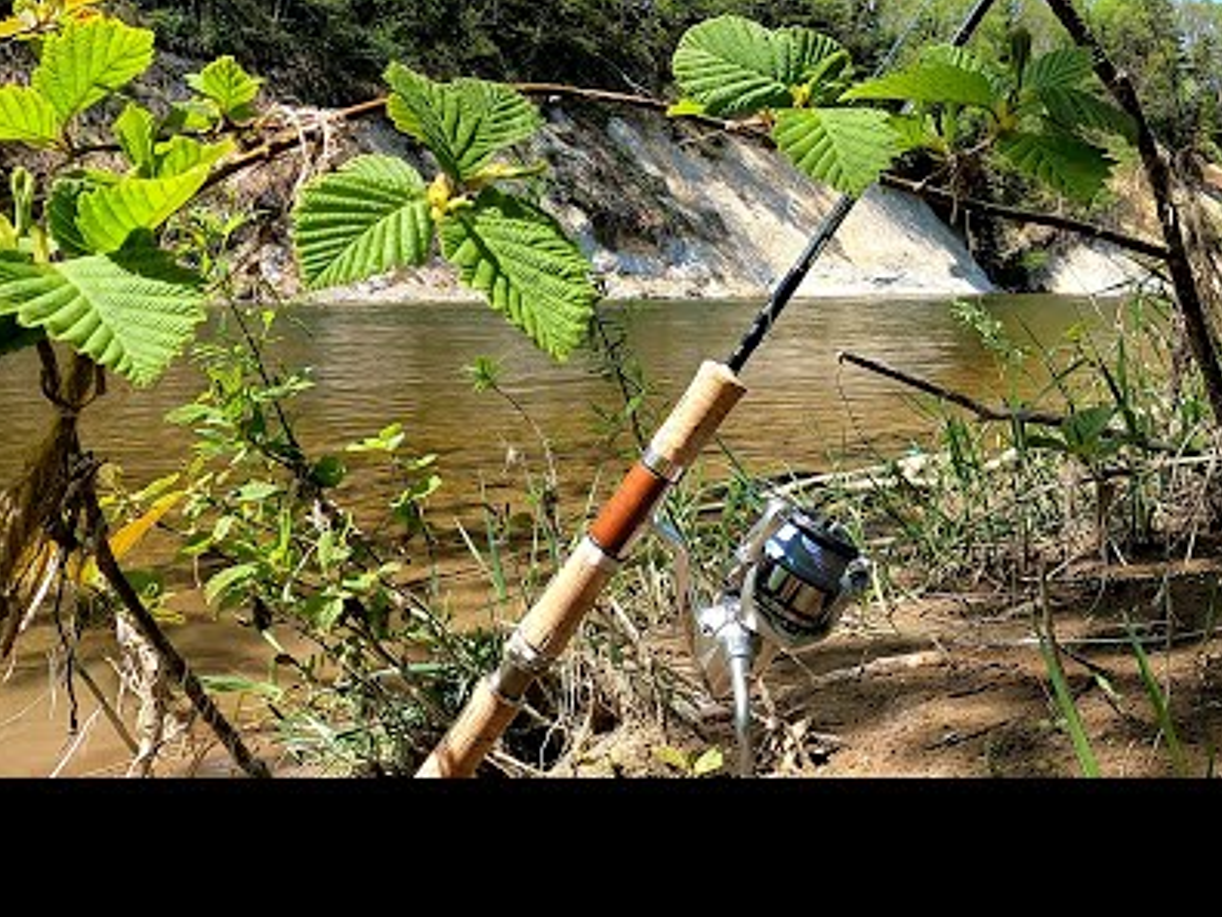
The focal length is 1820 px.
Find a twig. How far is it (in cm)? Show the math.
Position in the image: (995, 412)
Endpoints: (837, 359), (1180, 452)
Apparent size = √((1180 - 837)² + (452 - 359)²) = 355 px
Actual size ≈ 30.4 cm
Depth = focal length · actual size / apparent size = 1820 · 30.4 / 355 = 155.9 cm
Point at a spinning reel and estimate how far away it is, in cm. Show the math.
Position in the image: (766, 600)
Endpoints: (705, 683), (822, 517)
Apparent size = √((822 - 705)² + (683 - 517)²) = 203 px
Actual size ≈ 12.2 cm
Depth = focal length · actual size / apparent size = 1820 · 12.2 / 203 = 109.4 cm
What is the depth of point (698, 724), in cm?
166.0
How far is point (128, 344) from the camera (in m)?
0.641
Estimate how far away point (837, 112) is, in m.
0.767
